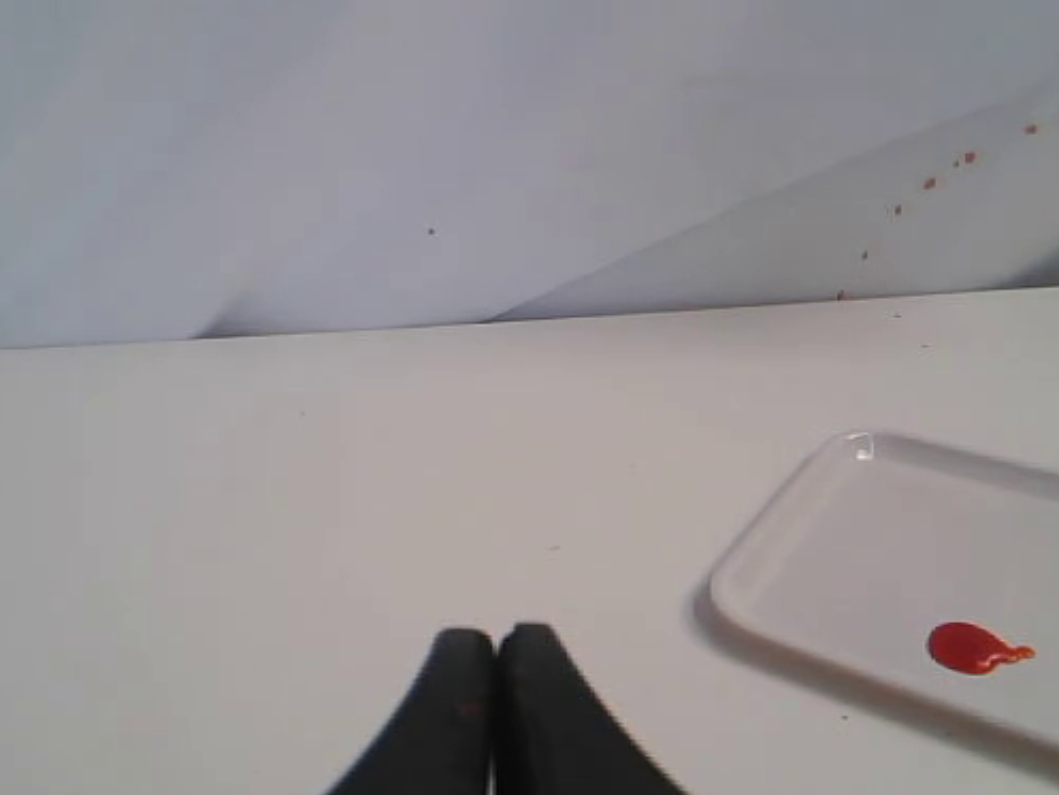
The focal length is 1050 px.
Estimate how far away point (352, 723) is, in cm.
38.7
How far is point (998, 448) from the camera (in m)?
0.54
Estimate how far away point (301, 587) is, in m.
0.46
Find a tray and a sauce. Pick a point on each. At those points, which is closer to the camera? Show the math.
Tray: pixel (832, 561), depth ≈ 45.9 cm
Sauce: pixel (974, 646), depth ≈ 40.6 cm
Comparison: 40.6 < 45.9
Closer to the camera: sauce
